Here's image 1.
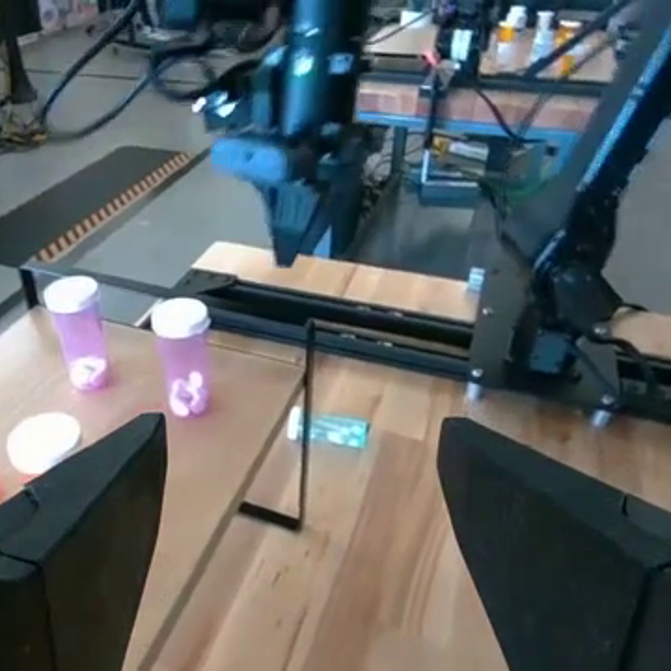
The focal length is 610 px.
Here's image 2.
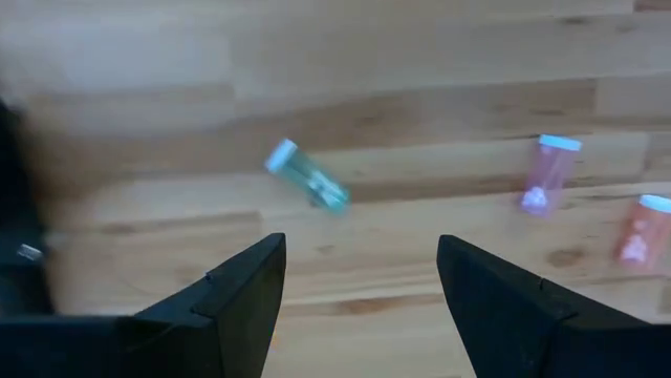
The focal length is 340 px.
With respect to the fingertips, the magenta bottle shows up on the right side of the frame.
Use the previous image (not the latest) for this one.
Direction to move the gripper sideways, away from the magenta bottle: right.
